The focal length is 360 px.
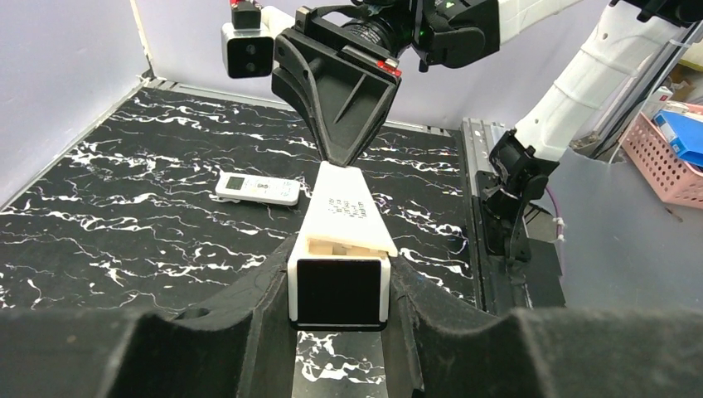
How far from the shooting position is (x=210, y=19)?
751mm

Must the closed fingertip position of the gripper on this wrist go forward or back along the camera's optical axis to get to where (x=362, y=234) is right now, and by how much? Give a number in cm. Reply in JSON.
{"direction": "back", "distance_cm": 3.2}

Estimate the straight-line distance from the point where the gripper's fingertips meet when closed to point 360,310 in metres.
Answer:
0.05

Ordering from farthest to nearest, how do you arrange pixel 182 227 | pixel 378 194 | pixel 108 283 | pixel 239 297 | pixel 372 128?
pixel 378 194, pixel 182 227, pixel 108 283, pixel 372 128, pixel 239 297

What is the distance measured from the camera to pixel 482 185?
66.0 cm

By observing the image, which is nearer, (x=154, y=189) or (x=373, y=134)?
(x=373, y=134)

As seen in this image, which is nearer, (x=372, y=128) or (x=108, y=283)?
(x=372, y=128)

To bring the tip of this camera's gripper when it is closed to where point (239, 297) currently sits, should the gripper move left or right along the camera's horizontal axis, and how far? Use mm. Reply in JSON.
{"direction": "left", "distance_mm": 23}

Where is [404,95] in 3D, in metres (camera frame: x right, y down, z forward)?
(0.133, -0.241, 0.809)

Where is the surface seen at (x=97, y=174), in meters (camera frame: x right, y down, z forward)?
(-0.415, -0.047, 0.594)

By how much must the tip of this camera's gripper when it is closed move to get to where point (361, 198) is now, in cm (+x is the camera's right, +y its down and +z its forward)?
(1.0, -1.9, 1.3)

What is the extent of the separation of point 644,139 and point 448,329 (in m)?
0.94

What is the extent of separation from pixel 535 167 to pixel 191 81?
2.555ft

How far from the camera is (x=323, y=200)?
154 mm

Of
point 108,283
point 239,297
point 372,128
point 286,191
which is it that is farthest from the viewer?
point 286,191

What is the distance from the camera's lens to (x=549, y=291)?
52.0cm

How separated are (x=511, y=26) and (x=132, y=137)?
65.3 cm

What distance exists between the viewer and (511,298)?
0.51 m

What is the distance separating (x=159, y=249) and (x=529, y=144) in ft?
1.78

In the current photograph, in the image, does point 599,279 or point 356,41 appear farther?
point 599,279

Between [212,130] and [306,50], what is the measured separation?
49.5cm

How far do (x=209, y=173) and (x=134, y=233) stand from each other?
158mm

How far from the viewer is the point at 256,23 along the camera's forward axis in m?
0.30

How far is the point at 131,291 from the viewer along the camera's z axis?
0.46 meters

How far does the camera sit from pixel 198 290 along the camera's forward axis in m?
0.47

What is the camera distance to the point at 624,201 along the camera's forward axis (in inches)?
26.88

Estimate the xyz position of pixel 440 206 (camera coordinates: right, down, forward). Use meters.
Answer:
(0.166, 0.008, 0.623)
